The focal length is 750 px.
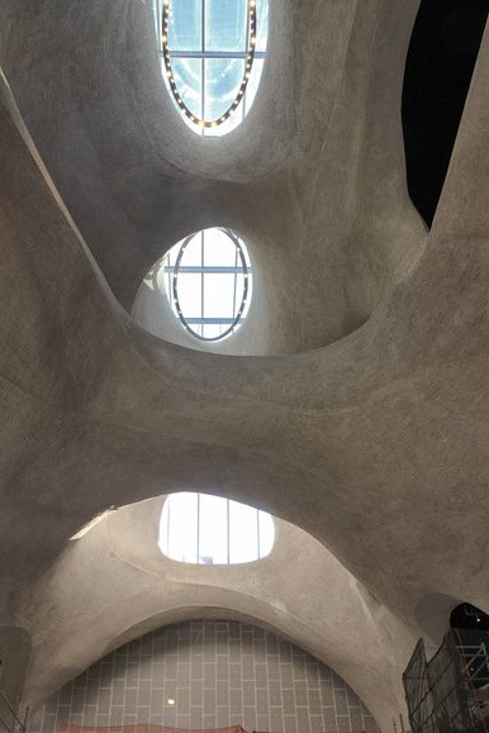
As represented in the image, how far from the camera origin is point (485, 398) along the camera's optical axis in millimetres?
8922

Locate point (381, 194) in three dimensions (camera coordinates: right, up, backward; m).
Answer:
(1.89, 2.37, -10.65)

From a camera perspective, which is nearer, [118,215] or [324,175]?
[324,175]

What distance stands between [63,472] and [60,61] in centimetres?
611

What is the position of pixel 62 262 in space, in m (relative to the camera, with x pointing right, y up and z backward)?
(-2.06, 1.17, -8.49)

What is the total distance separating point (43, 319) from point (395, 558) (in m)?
5.99

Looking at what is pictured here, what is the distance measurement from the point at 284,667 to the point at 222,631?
6.10 ft

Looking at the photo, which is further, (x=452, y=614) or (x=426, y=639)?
(x=452, y=614)

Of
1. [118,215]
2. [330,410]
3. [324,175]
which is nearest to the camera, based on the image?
[330,410]

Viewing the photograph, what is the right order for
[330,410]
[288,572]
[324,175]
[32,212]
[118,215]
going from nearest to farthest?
1. [32,212]
2. [330,410]
3. [324,175]
4. [118,215]
5. [288,572]

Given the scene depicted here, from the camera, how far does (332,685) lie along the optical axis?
18.4m

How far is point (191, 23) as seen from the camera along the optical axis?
57.1 ft

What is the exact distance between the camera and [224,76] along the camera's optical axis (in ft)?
57.6

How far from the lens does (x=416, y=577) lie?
424 inches

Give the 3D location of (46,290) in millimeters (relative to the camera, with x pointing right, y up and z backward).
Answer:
(-2273, 867, -8554)

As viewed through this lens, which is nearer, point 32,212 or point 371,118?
point 32,212

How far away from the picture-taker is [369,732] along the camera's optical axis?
57.2ft

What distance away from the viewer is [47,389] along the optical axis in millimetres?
9212

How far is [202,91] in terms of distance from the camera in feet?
57.3

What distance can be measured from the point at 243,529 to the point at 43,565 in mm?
9909

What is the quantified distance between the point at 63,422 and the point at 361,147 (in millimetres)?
5573

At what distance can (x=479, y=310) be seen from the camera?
8477 mm

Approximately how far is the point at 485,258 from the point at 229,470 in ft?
16.9
